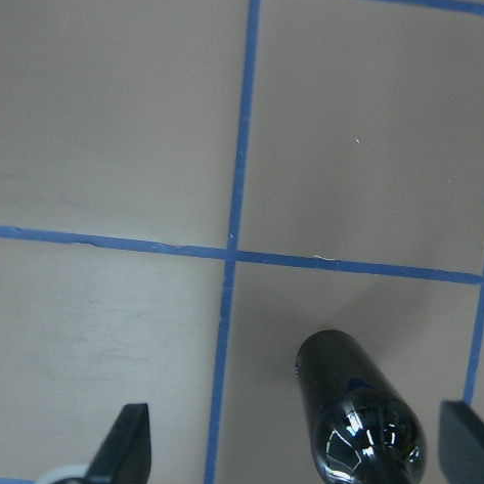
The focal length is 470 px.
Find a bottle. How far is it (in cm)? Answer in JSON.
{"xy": [366, 435], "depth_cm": 28.7}
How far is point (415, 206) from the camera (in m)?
0.44
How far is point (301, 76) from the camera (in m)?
0.42
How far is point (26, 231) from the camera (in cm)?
42.2
